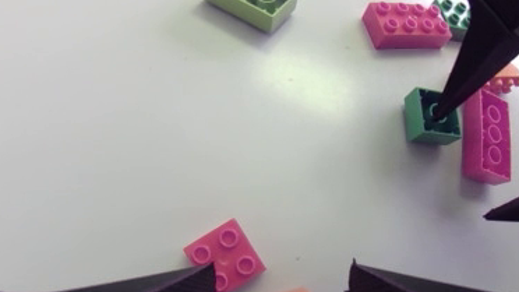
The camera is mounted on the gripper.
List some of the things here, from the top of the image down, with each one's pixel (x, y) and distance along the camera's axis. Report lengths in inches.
- pink toy brick: [389, 25]; 7.3 in
- light green toy brick: [419, 104]; 7.1 in
- pink toy brick: [486, 141]; 7.3 in

